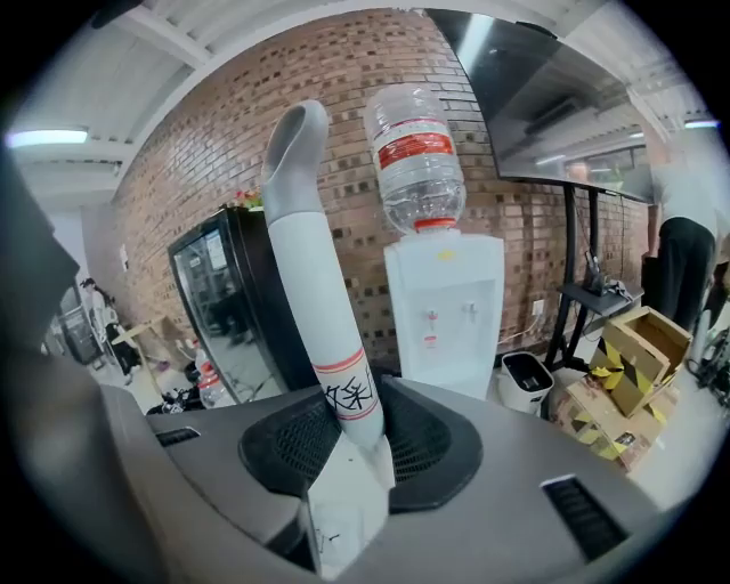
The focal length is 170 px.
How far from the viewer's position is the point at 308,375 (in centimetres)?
67.8

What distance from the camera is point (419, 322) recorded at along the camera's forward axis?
17.73 inches

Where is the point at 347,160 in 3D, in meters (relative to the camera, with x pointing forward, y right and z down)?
(0.682, -0.083, -0.600)

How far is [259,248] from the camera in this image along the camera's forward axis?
513 millimetres

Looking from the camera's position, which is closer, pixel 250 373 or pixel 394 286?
pixel 394 286

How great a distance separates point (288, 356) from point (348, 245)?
55.0 centimetres

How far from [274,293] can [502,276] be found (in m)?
0.705

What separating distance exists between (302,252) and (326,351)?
40 mm

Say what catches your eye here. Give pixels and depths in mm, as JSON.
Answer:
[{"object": "white handle", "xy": [301, 250], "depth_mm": 60}]

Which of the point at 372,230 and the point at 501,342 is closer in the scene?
the point at 372,230

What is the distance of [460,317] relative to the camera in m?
0.430

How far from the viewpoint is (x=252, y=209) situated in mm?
659

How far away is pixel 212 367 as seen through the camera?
0.633m

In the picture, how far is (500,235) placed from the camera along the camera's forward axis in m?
0.714

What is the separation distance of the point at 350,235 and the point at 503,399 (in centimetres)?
115.2

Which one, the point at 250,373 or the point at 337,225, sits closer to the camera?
the point at 250,373

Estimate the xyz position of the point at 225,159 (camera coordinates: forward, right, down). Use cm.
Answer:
(68.9, -81.8, -76.7)

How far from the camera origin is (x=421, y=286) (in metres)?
0.410
